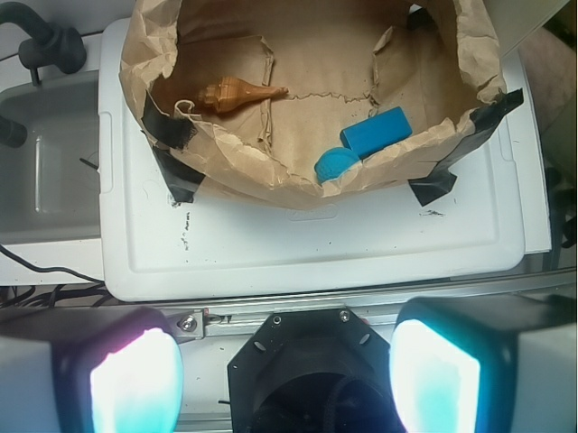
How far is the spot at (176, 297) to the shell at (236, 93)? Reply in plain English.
198 mm
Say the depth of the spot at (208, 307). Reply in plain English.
It's about 278 mm away.
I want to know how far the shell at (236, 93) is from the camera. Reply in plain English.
Somewhere near 268 mm.
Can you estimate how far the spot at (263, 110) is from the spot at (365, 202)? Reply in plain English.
roughly 132 mm
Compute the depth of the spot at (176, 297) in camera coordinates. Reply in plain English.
The depth is 281 mm.
